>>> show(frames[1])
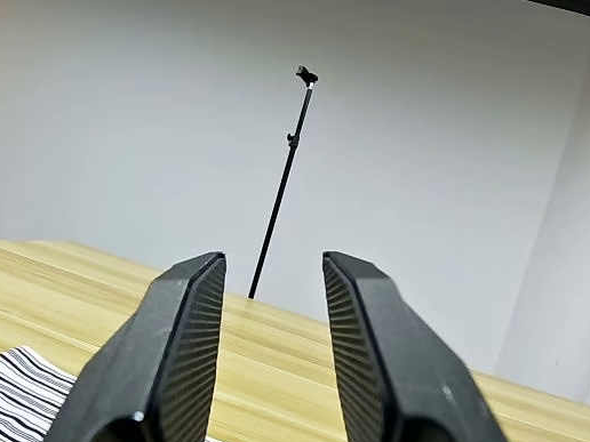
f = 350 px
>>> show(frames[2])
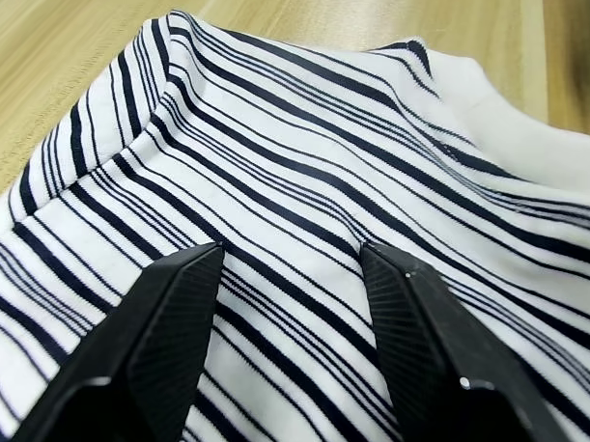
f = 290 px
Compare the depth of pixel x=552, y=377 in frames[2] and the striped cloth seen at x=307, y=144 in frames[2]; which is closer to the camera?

pixel x=552, y=377 in frames[2]

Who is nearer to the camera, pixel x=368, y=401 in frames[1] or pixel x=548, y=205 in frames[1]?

pixel x=368, y=401 in frames[1]

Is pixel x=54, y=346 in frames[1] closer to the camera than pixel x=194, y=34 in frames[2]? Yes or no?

No.

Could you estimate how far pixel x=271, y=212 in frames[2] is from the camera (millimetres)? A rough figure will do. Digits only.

110

